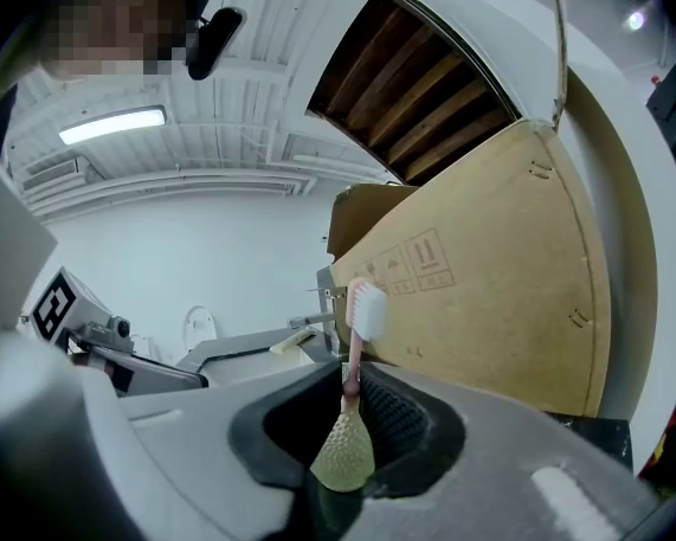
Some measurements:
what is distance of point (393, 156) to the camera
A rough figure will do. -> Roughly 159 centimetres.
How far is point (491, 261) from me, looking through this camera? A rough figure will do. -> Approximately 13 centimetres.
Given point (227, 237) and point (330, 319), return the one closer to the camera. -> Point (330, 319) is nearer.
Tell me how far into the scene point (204, 156) sits, measured from the camera. A rough figure will do. -> 179 centimetres.
